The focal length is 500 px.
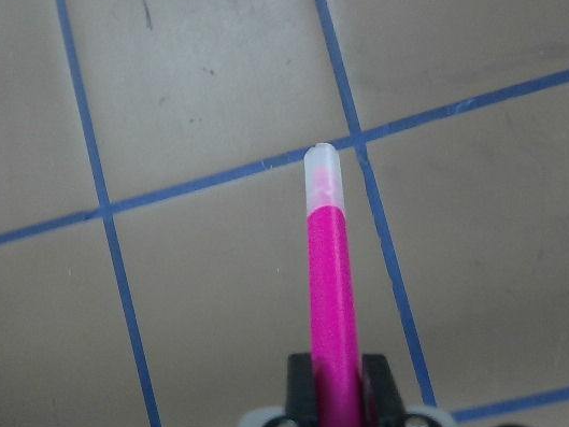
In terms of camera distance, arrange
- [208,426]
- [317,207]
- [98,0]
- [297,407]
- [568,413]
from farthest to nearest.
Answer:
[98,0], [208,426], [568,413], [317,207], [297,407]

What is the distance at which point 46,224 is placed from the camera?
1.584ft

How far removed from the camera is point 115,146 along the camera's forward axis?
47.0cm

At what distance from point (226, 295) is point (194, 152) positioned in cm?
13.2

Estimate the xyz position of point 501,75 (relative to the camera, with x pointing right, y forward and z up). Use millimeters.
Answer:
(177, 401, 112)

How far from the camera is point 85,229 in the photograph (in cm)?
47.4

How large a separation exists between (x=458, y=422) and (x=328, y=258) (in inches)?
12.06

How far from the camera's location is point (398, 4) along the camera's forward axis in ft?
1.375

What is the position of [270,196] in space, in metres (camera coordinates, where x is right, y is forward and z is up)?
(-0.012, 0.439, 0.015)

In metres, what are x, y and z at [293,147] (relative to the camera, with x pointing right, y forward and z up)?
(0.008, 0.435, 0.057)

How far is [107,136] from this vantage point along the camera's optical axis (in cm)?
47.2

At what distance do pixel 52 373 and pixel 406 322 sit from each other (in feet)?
1.087

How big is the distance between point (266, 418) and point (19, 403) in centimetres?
46.3

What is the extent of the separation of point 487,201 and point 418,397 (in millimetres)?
170

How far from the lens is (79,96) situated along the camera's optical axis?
0.479 m

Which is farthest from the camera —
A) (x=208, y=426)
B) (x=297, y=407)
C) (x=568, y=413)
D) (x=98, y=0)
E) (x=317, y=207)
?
(x=98, y=0)

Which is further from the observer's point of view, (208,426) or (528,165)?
(208,426)

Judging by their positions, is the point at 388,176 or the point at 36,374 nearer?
the point at 388,176

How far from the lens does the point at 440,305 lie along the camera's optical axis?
1.337ft

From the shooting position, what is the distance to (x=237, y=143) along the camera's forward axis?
0.446 metres

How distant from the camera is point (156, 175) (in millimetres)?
461

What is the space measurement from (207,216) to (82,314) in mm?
152

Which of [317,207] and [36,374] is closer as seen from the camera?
[317,207]
